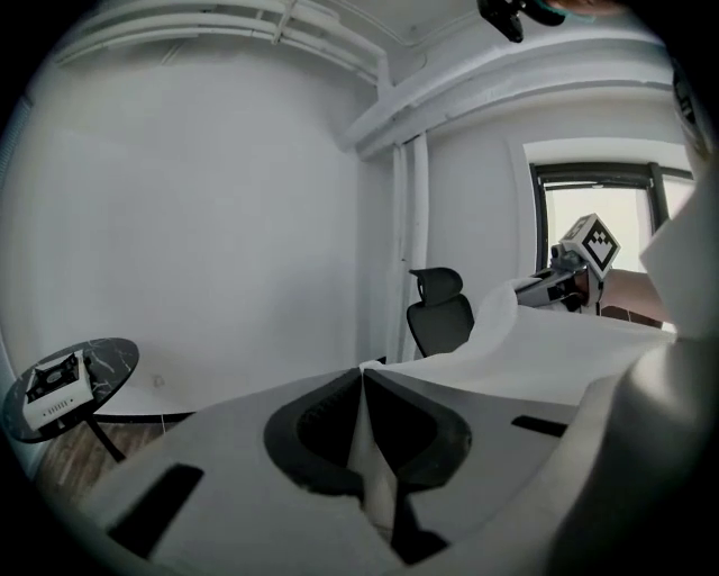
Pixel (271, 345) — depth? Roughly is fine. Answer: Somewhere near 1058 mm.
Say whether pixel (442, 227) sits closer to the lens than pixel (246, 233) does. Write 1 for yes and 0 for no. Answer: 0
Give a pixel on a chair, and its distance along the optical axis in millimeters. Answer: (440, 314), 685 mm
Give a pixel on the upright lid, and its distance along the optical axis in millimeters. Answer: I can't tell, because I don't see any upright lid.
